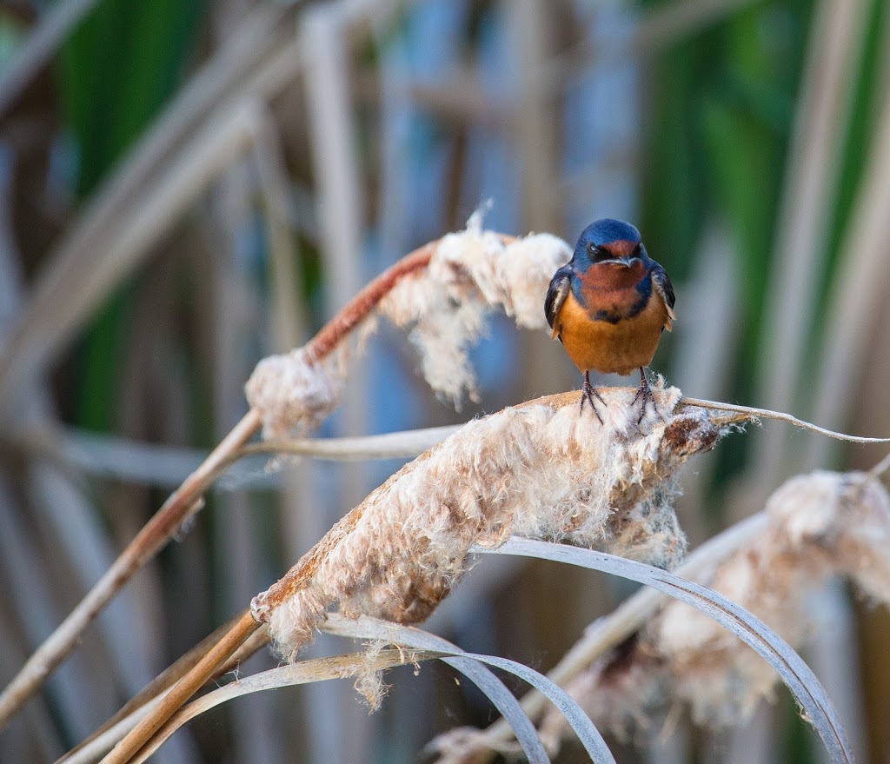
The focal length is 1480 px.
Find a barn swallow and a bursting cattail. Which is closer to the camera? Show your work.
Barn swallow: pixel (609, 307), depth ~ 66.7 cm
Bursting cattail: pixel (497, 506), depth ~ 56.0 cm
Comparison: 56.0 < 66.7
Closer to the camera: bursting cattail
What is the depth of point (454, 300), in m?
0.665
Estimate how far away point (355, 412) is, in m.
0.916
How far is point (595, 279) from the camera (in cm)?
66.9
